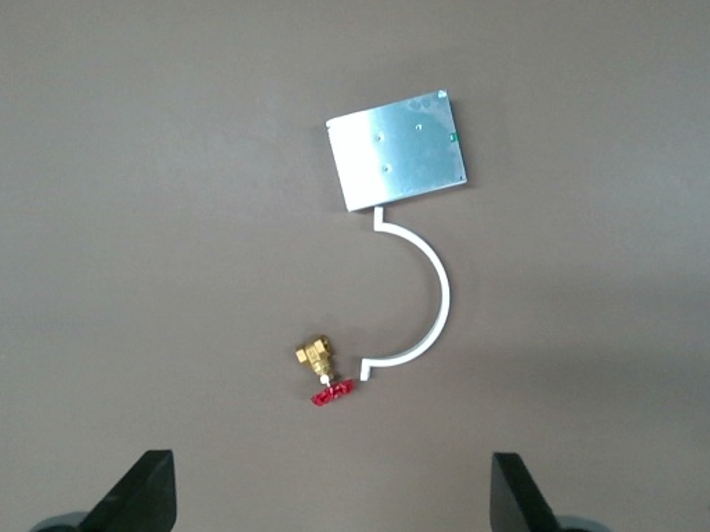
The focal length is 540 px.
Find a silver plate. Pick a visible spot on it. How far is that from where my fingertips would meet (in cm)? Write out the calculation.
Where the fingertips would meet: pixel (332, 481), depth ~ 16.4 cm
Silver plate: pixel (397, 151), depth ~ 56.8 cm
Forward = object depth - fingertip depth = 56.8 - 16.4 = 40.4 cm
Right of the fingertips ~ 4.3 cm
Down from the fingertips ~ -19.7 cm
Straight-line distance = sqrt(forward**2 + right**2 + down**2) = sqrt(40.4**2 + 4.3**2 + (-19.7)**2) = 45.2 cm
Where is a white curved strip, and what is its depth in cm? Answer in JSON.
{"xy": [384, 227], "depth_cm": 59.7}
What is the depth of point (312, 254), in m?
0.63
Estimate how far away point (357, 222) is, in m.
0.62
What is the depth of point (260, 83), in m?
0.61
